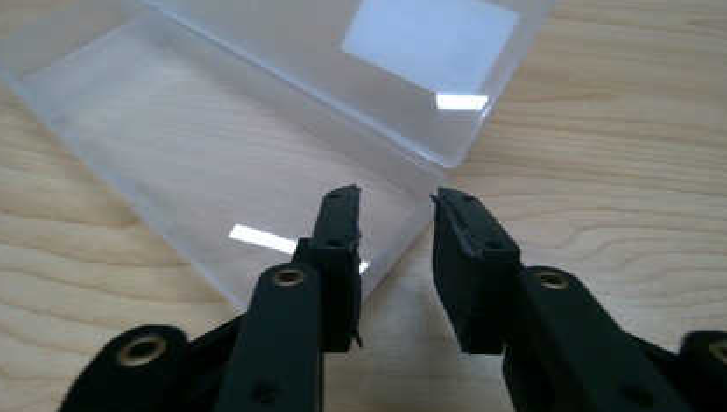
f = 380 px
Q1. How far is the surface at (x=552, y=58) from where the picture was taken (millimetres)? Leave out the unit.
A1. 180

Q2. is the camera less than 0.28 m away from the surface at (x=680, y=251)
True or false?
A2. True

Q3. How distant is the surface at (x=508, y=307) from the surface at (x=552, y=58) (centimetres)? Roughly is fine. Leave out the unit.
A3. 15

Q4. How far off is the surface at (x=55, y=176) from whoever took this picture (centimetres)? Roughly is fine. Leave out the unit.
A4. 16

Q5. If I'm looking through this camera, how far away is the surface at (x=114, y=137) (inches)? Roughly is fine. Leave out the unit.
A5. 7

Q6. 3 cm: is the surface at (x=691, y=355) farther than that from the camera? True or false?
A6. True

